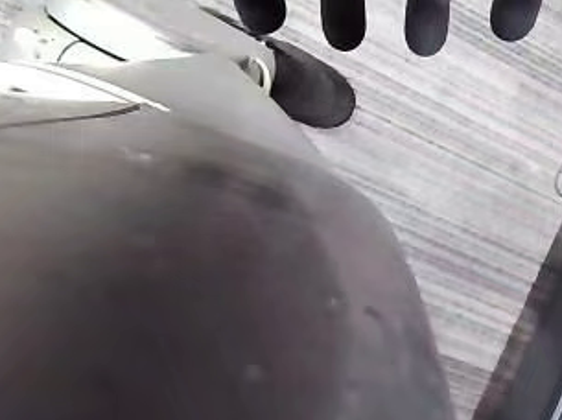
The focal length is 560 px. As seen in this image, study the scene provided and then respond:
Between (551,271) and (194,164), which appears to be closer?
(194,164)

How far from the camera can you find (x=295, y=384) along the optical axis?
88 millimetres

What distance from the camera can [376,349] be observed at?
0.102 metres

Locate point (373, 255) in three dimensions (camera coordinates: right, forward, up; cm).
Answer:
(2.3, 13.8, -1.1)

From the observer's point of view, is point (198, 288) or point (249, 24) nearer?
point (198, 288)

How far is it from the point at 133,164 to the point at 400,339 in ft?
0.217

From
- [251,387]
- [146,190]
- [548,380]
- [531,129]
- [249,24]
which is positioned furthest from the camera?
[531,129]

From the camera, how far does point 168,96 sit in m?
0.196

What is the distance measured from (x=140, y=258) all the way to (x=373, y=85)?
19.90 inches

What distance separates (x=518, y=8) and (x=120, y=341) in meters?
0.118

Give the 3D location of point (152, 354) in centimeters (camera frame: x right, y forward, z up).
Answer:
(-1.7, 8.5, -2.0)

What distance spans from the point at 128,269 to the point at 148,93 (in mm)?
110

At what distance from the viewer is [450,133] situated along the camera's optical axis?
1.917ft

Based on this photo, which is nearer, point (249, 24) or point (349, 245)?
point (349, 245)

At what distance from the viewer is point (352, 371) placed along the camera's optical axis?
0.095m

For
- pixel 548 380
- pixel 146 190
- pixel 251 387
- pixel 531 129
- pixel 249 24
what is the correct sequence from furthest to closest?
pixel 531 129 > pixel 548 380 > pixel 249 24 > pixel 146 190 > pixel 251 387

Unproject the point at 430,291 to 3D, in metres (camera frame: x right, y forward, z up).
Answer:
(0.164, 0.609, -0.092)

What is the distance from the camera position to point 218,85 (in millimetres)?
239

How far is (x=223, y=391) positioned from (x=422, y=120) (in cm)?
53.6

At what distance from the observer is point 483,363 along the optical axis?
625 millimetres

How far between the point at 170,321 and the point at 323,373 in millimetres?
25

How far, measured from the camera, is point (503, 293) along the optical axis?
614mm

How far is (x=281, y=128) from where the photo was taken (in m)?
0.211
